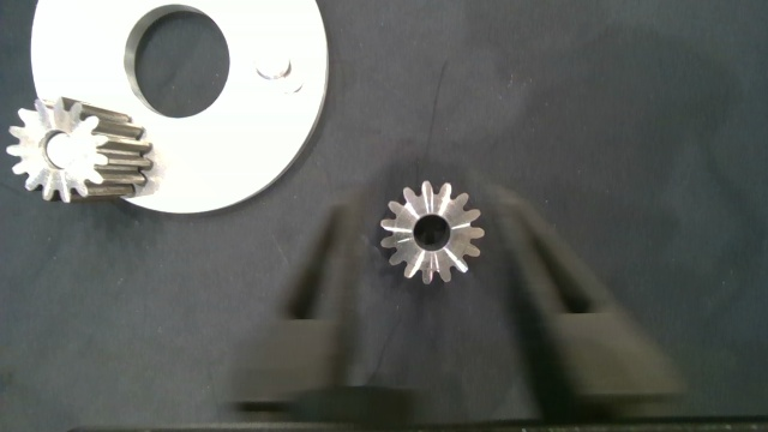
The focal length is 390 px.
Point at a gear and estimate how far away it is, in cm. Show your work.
Location: (430, 227)
Edge pixels: (426, 181), (437, 272)
Span in the image = √((437 − 426)² + (272 − 181)²) = 92 px
Real span ≈ 3.9 cm
Depth = focal length × real span / span in the image = 390 × 3.9 / 92 = 16.5 cm
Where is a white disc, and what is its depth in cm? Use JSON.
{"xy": [225, 150], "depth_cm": 17.9}
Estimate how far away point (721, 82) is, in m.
0.168
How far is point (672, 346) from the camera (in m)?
0.179
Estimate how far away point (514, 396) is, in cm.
18.6
